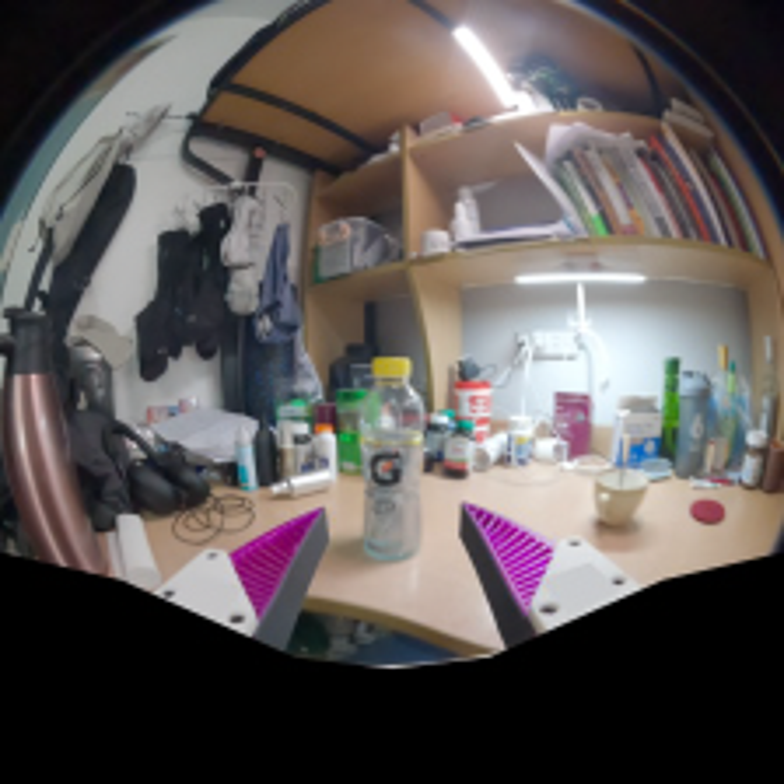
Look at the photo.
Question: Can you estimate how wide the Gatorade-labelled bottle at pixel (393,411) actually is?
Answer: approx. 2.3 inches

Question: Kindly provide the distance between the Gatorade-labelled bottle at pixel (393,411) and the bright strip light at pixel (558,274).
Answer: approx. 19.1 inches

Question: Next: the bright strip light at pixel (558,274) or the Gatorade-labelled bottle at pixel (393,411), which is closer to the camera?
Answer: the Gatorade-labelled bottle

